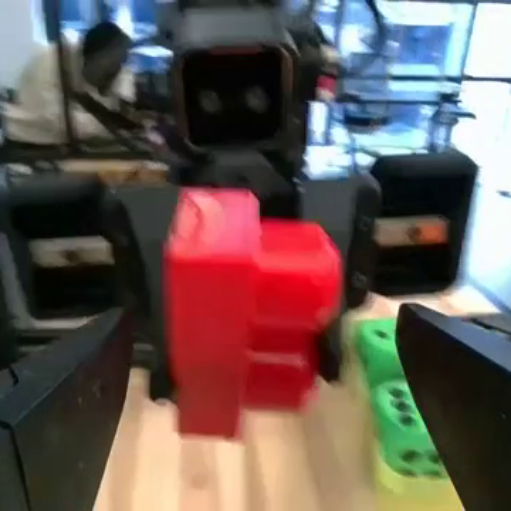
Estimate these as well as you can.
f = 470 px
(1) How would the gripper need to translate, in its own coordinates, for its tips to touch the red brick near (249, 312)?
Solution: Approximately 0.7 cm left, 0.7 cm up and 0.3 cm back.
